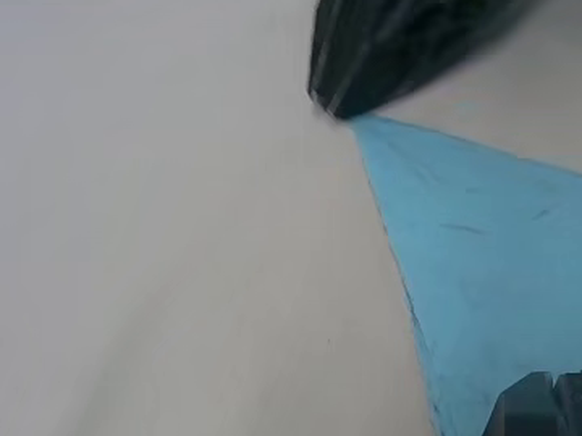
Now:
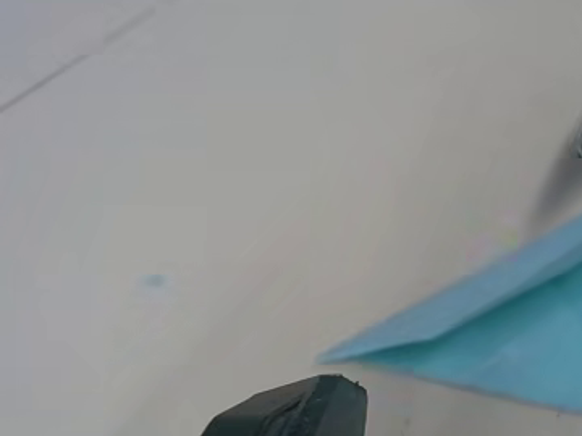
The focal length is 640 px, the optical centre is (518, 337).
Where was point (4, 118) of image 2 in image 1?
out of view
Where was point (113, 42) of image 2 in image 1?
out of view
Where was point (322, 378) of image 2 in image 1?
on the gripper
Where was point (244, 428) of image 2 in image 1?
on the gripper
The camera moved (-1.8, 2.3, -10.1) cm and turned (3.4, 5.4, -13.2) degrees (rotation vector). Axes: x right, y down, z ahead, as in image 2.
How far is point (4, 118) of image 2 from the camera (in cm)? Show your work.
Match in image 1: out of view, so can't triangulate
Depth by eye ~ 22.5 cm
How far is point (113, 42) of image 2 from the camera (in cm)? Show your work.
Match in image 1: out of view, so can't triangulate
Depth by eye ~ 24.9 cm
